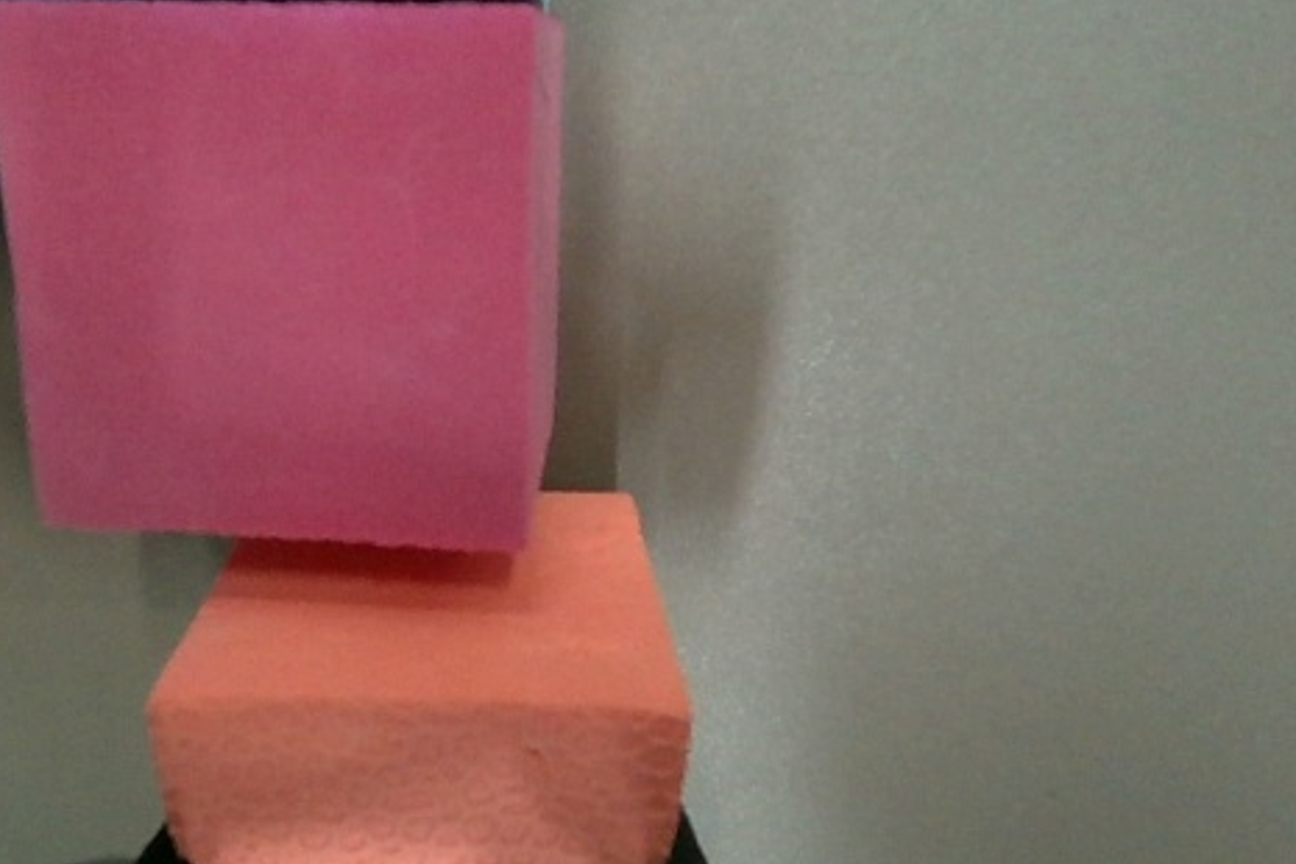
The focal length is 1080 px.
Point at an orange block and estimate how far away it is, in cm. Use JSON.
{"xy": [422, 748], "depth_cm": 11.8}
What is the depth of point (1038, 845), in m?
0.20
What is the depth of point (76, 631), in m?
0.20
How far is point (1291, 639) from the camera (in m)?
0.18
